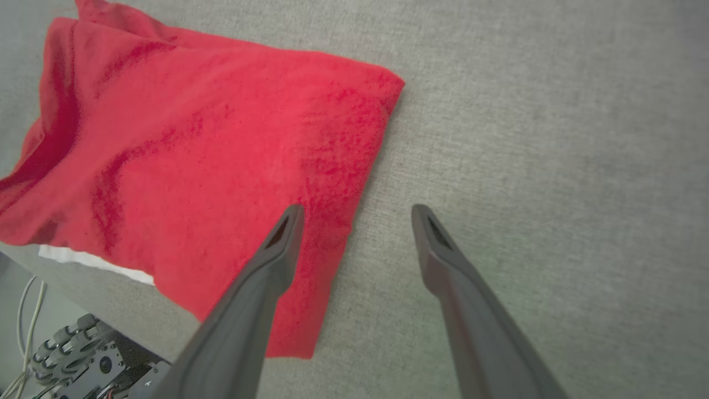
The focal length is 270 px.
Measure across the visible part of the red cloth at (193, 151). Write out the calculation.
Real size ≈ 15.2 cm
Endpoints: (151, 277), (232, 38)
Size in pixels = sqrt((232 - 151)^2 + (277 - 38)^2) = 252 px
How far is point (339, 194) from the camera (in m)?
0.136
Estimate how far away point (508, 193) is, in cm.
13.3
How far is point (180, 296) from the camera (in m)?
0.144
